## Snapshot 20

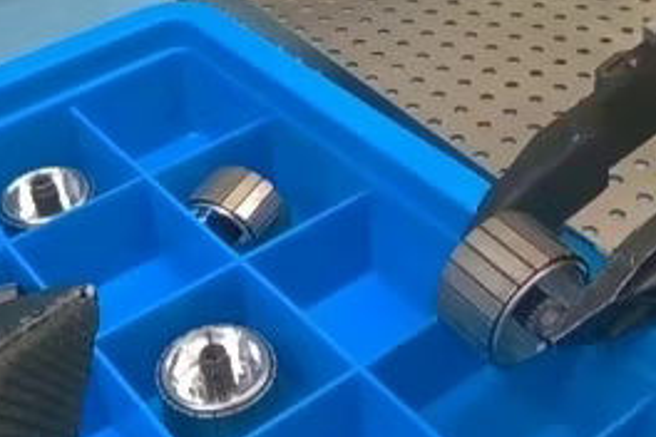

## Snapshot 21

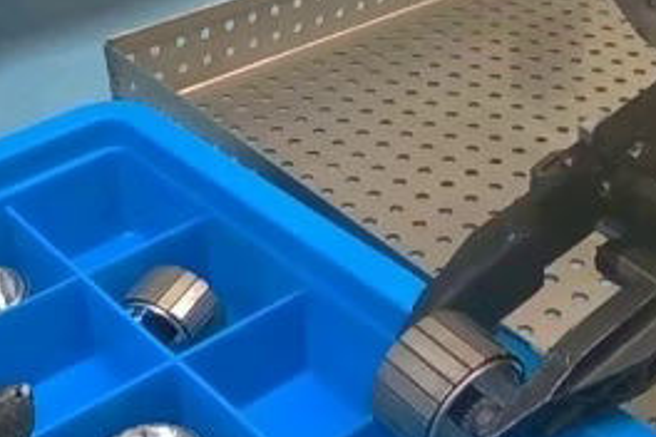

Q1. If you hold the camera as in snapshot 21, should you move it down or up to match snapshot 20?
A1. down

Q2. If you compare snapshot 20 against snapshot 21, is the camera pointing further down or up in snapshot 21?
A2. up

